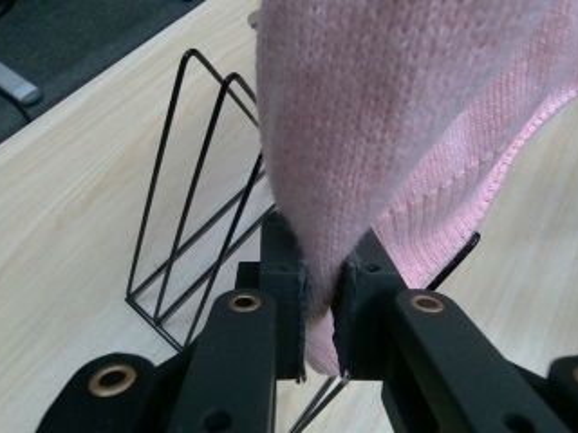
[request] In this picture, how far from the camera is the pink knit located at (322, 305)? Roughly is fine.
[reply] approximately 96 mm
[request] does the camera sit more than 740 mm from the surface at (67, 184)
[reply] no
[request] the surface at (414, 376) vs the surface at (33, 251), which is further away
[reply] the surface at (33, 251)
